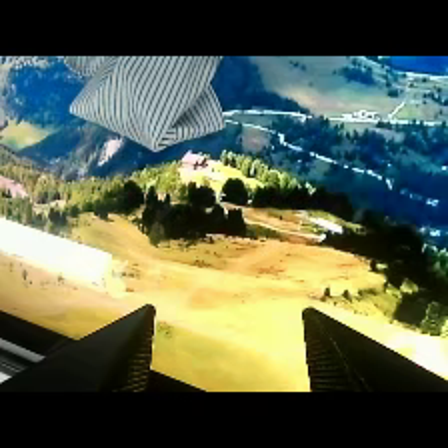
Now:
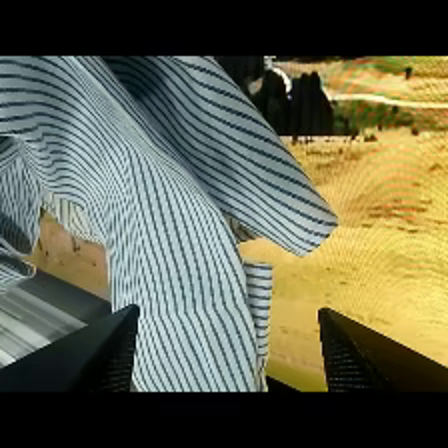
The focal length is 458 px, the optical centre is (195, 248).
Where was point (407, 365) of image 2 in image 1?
on the gripper
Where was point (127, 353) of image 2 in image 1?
on the gripper
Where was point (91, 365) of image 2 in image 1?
on the gripper
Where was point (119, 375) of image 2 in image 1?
on the gripper
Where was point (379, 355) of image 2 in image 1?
on the gripper
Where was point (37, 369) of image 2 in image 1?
on the gripper
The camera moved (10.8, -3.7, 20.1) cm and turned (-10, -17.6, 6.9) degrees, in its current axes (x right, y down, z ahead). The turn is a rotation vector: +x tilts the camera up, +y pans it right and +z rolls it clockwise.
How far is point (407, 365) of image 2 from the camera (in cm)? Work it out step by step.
Match in image 1: it moves with the camera, so can't triangulate
Estimated depth ≈ 11.5 cm
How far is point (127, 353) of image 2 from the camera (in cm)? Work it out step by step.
Match in image 1: it moves with the camera, so can't triangulate
Estimated depth ≈ 15.4 cm
